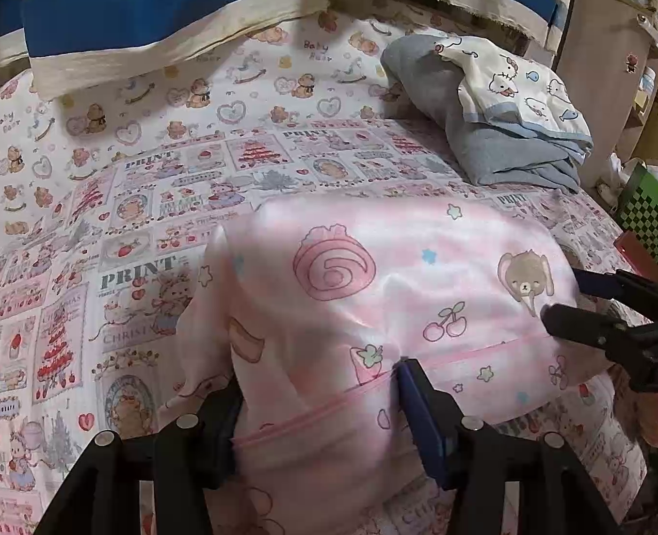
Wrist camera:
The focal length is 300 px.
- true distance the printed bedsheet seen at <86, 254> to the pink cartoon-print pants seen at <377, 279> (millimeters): 197
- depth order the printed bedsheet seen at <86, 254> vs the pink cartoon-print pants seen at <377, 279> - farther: printed bedsheet
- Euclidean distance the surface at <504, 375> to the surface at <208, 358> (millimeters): 120
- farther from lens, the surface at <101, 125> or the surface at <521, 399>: surface at <101, 125>
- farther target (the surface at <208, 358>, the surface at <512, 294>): surface at <512, 294>
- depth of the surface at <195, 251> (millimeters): 171
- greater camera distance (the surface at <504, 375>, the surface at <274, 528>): surface at <504, 375>
